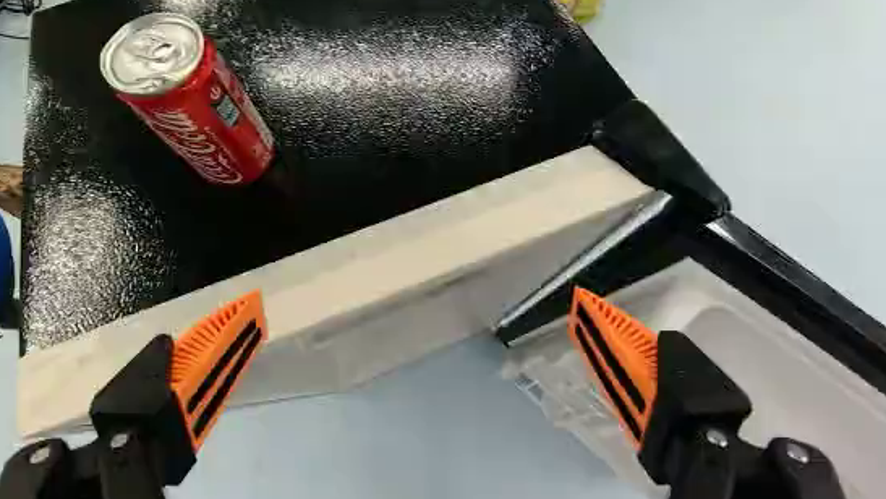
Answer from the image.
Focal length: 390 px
width across the red drink can: 0.058 m
the red drink can distance from lens: 0.216 m
